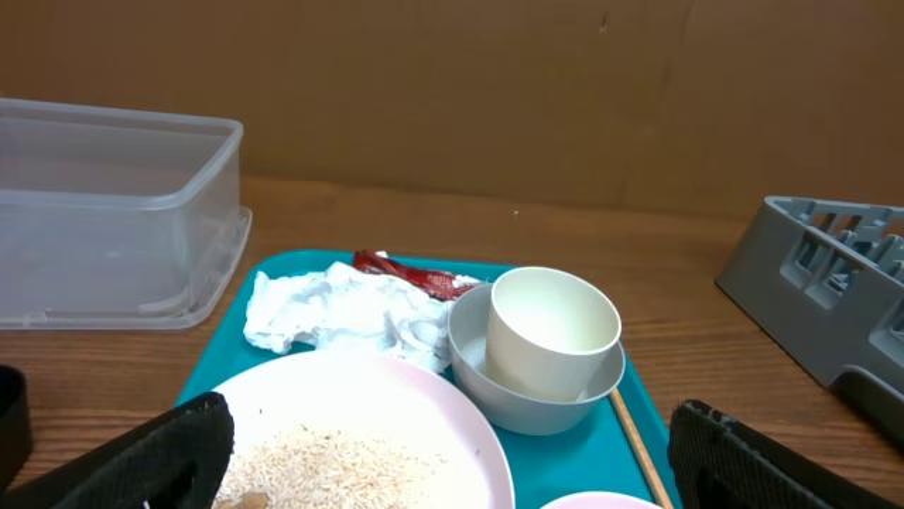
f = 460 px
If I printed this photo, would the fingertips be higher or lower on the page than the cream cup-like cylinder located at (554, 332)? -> lower
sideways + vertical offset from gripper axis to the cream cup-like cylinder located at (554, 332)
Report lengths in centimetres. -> 6.7 cm to the right / 10.5 cm down
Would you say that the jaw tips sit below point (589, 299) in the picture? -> yes
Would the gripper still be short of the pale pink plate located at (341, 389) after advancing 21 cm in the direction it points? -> no
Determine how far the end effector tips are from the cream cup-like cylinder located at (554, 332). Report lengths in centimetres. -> approximately 21.7 cm
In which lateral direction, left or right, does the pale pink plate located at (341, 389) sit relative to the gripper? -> left
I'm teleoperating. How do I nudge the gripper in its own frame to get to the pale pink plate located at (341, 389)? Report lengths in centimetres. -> 7.1 cm to the left / 13.3 cm down / 15.4 cm forward
